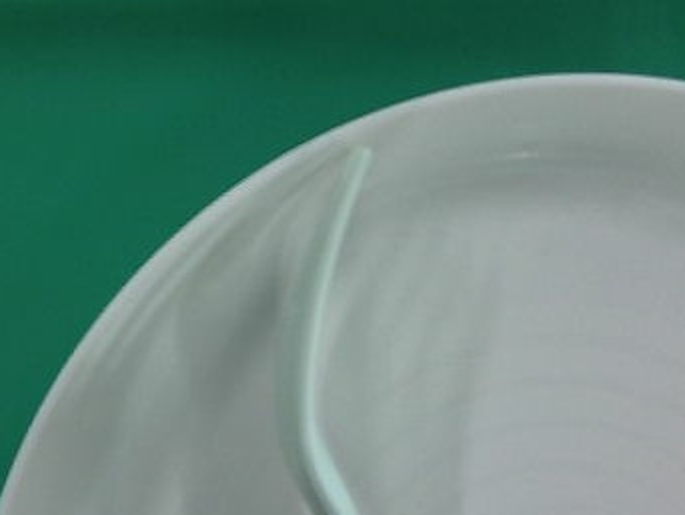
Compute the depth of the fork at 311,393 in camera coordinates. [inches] around 6.1 in
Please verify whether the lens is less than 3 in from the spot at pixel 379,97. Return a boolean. false
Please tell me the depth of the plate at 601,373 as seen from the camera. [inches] around 6.3 in
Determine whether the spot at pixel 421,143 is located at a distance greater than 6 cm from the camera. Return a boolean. true
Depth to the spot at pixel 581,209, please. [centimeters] around 15.8 cm
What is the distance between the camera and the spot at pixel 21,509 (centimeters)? around 13.9 cm
